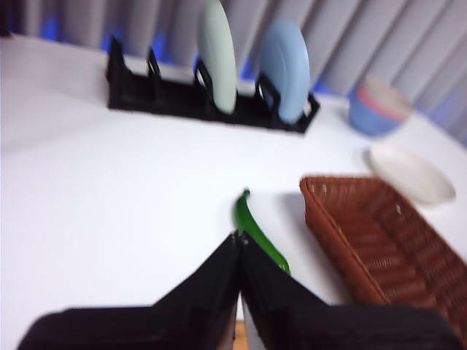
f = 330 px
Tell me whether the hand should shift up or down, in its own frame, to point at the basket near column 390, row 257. down
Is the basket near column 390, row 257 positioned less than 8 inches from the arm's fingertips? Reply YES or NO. NO
